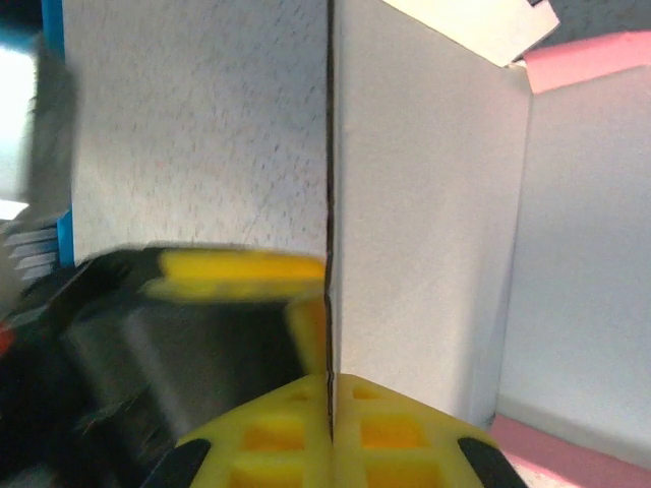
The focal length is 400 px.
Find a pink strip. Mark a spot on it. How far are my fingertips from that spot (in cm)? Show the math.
Where the fingertips would meet: at (332, 395), depth ≈ 9.3 cm
Pink strip: at (571, 63), depth ≈ 17.1 cm
Ahead = object depth − fingertip depth = 17.1 − 9.3 = 7.8 cm
Right of the fingertips ≈ 10.5 cm
Down from the fingertips ≈ -11.5 cm
Distance = √(ahead² + right² + down²) = √(7.8² + 10.5² + (-11.5)²) = 17.4 cm
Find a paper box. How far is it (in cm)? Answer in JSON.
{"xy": [441, 129], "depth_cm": 14.4}
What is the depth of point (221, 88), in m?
0.30
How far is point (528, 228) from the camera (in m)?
0.20
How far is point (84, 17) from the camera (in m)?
0.38
